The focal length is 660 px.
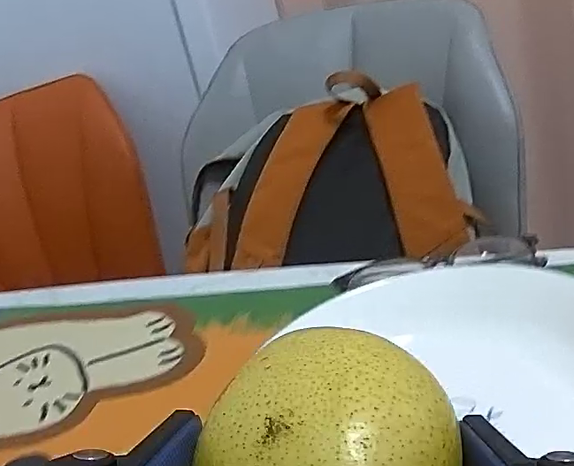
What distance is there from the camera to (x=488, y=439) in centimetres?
11.5

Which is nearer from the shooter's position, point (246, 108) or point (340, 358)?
point (340, 358)

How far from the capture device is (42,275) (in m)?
1.158

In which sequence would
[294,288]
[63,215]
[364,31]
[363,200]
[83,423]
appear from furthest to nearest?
[63,215]
[364,31]
[363,200]
[294,288]
[83,423]

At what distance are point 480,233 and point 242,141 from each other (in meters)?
0.348

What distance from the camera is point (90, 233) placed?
3.713 ft

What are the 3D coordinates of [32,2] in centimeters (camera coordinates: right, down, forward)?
(-48.3, -43.7, 112.8)

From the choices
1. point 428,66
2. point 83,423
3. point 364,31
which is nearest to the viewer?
point 83,423

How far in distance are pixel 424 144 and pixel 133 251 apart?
0.589 meters

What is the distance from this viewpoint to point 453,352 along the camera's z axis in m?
0.343

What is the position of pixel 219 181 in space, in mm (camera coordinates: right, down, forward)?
(-88, -68, 865)

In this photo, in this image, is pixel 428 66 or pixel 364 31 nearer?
pixel 428 66

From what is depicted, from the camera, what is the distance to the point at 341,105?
2.630ft

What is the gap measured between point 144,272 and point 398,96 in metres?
0.570

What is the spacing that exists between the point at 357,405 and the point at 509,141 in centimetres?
65.1

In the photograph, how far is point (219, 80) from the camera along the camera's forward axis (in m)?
0.923

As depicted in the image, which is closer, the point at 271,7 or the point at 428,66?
the point at 428,66

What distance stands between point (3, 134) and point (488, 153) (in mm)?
872

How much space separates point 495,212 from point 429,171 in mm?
95

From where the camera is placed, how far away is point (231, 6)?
3.887 feet

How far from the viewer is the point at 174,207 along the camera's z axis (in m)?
1.198

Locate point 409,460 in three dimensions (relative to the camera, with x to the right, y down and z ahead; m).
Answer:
(0.021, 0.040, 0.109)

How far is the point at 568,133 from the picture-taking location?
4.613ft
